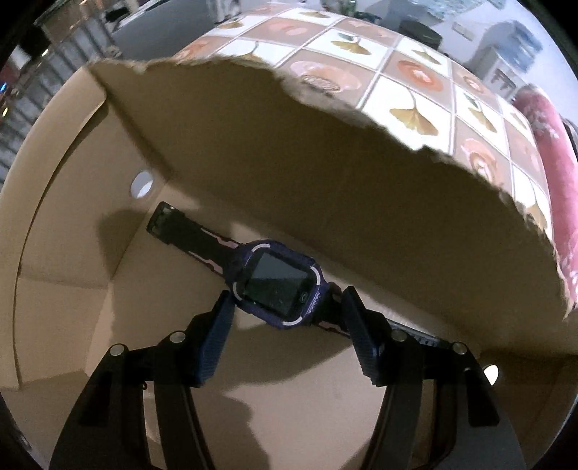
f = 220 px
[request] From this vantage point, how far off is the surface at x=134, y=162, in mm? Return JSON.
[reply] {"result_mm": 121}
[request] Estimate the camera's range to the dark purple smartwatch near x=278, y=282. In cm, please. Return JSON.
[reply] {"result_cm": 10.8}
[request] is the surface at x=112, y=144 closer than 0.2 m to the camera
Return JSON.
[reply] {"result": true}
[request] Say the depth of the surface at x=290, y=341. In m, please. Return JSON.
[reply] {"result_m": 0.125}
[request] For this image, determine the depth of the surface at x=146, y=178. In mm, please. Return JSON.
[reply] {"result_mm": 137}
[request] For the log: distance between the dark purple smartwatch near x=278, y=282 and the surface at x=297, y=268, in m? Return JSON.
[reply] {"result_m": 0.012}
